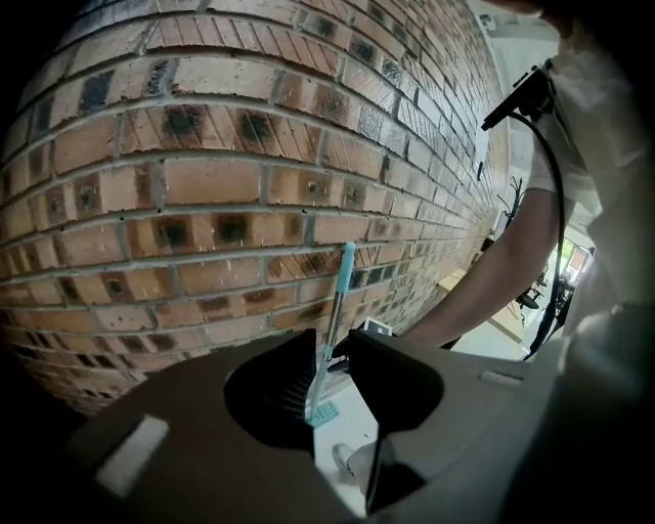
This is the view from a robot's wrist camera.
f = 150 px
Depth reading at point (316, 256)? 0.261 metres or so.
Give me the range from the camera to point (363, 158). Maybe 0.218 metres.
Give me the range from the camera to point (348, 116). Roughly 0.172 metres from the viewpoint.
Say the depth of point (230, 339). Roughly 0.242 metres.
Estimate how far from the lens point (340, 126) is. The camera is 0.176 metres from point (340, 126).
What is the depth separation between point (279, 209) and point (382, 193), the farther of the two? Close to 0.080 metres.
